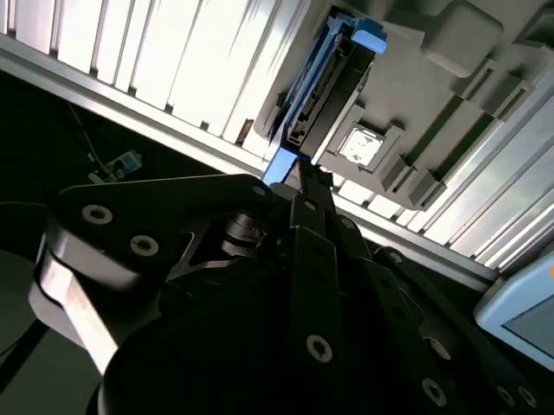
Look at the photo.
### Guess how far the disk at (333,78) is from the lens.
~178 millimeters

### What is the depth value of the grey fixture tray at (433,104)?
~322 millimeters

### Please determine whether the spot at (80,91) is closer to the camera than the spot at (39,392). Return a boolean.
true

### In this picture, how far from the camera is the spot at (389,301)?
~88 millimeters

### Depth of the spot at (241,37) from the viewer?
~311 millimeters

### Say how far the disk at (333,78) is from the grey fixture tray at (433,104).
~189 millimeters

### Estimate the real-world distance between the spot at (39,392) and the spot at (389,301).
~1562 millimeters

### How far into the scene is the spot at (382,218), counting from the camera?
~401 millimeters

